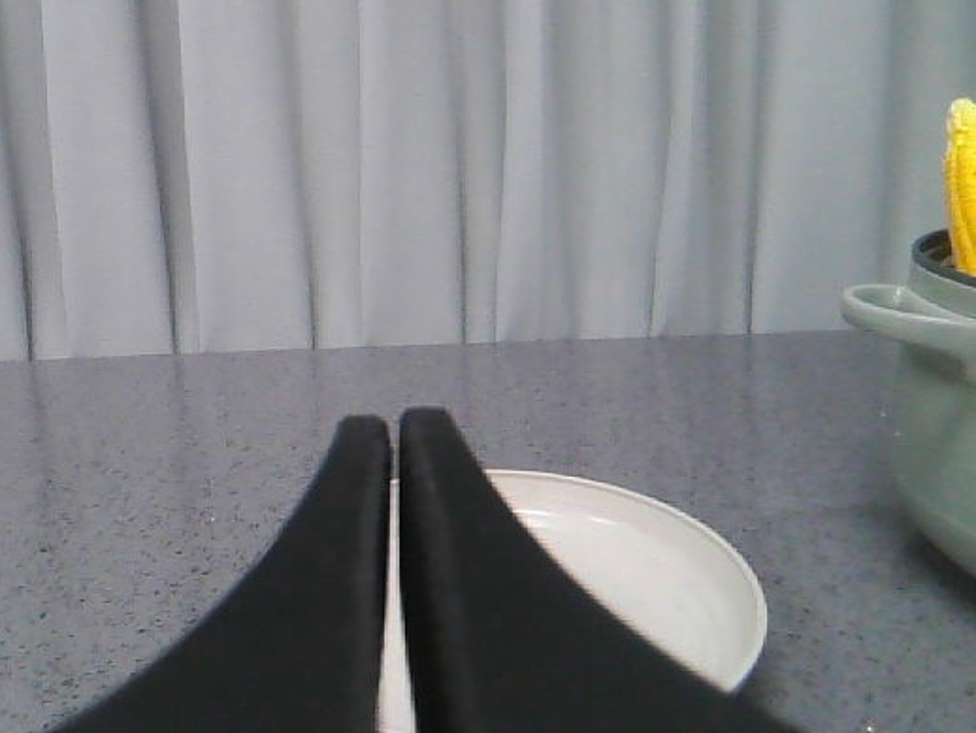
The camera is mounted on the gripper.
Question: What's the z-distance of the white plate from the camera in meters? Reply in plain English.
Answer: Seen from the camera, the white plate lies at a depth of 0.404 m.

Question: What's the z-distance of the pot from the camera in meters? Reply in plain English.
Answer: Seen from the camera, the pot lies at a depth of 0.373 m.

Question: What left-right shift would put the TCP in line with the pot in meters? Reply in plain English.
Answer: The left/right displacement of the pot relative to the tool tip is 0.226 m to the right.

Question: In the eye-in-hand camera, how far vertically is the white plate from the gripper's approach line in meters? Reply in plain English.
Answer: For the arm to point straight at the white plate, its up/down shift in the gripper's own frame is 0.203 m down.

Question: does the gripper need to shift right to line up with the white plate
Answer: Yes

